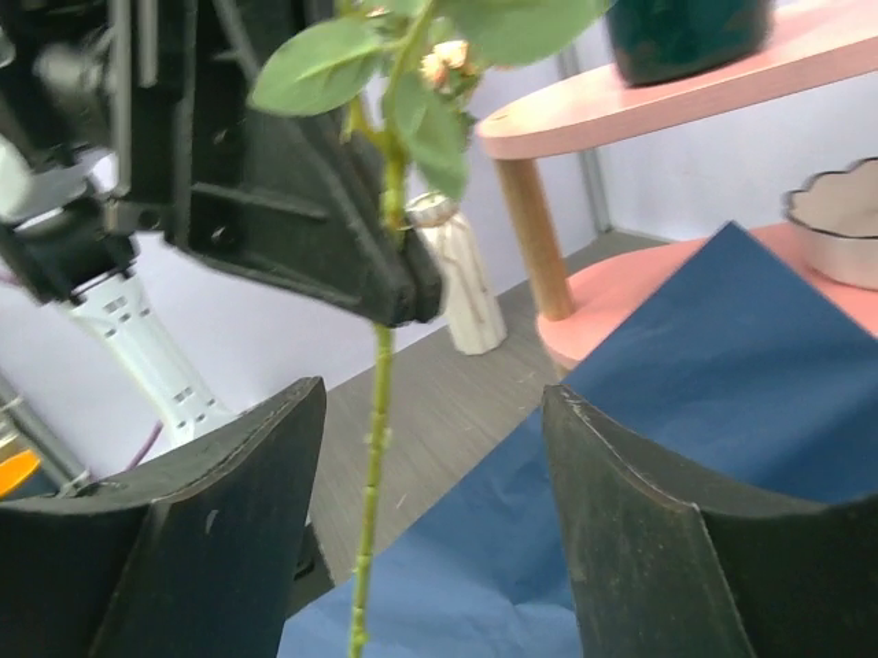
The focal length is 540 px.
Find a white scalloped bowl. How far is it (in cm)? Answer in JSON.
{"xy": [833, 211], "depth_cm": 40.3}
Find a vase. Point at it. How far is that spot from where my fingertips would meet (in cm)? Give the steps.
Where the fingertips would meet: pixel (430, 393), depth ≈ 14.9 cm
Vase: pixel (663, 40), depth ≈ 28.0 cm
Forward = object depth - fingertip depth = 28.0 - 14.9 = 13.1 cm
Right of the fingertips ≈ 12.0 cm
Down from the fingertips ≈ -17.0 cm
Distance = √(forward² + right² + down²) = √(13.1² + 12.0² + (-17.0)²) = 24.6 cm
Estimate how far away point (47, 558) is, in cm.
4.9
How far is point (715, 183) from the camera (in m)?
0.807
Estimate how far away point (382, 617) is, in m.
0.466
